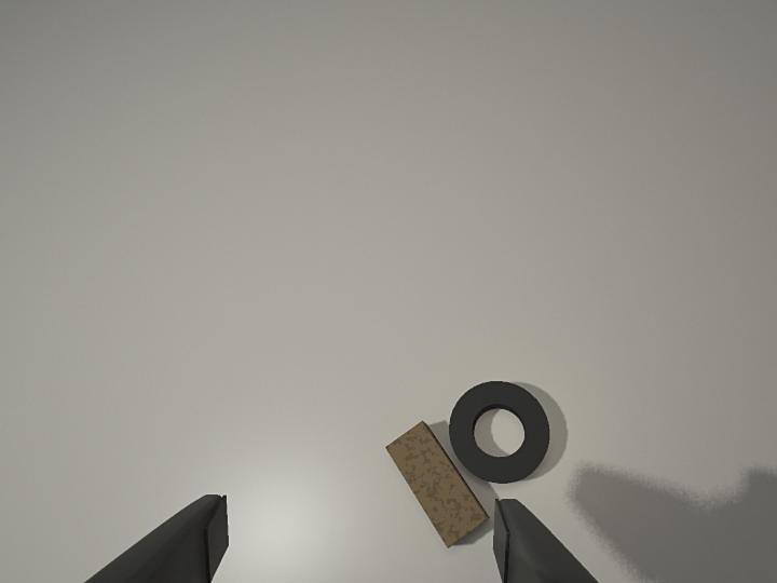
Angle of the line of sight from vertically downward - 25 deg
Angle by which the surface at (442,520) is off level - 0 deg
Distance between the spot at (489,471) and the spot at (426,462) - 0.04 meters
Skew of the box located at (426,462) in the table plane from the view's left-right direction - 57 deg
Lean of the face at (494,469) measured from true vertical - 90 deg
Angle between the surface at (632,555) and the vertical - 90 deg
